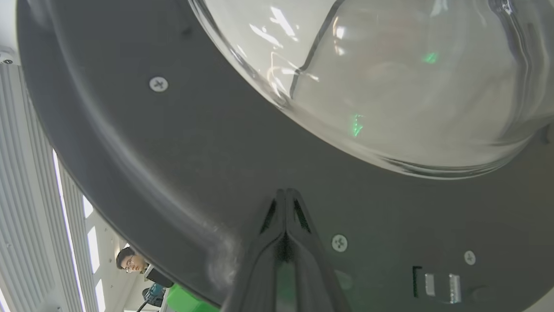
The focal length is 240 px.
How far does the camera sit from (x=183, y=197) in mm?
99

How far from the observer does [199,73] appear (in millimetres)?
123

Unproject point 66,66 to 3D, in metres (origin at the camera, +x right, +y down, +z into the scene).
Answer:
(-0.095, -0.041, 0.105)

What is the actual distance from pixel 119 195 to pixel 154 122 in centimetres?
3.4

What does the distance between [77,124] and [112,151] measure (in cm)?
1.8

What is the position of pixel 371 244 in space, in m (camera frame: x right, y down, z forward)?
(0.046, 0.043, 0.116)

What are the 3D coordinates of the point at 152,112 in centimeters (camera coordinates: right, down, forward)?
(-5.7, -2.0, 10.9)

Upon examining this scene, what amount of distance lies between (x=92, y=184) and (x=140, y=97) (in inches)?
1.68

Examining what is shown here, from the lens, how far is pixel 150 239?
9.8cm

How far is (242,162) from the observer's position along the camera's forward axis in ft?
0.37

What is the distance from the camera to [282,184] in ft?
0.37

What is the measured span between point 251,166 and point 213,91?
4.4cm

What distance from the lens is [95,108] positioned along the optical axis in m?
0.10

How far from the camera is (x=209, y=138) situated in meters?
0.11

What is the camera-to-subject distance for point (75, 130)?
9.5 centimetres

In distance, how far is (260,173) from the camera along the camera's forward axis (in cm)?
11.2

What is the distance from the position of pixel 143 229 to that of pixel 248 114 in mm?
70

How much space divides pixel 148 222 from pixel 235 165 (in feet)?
0.14
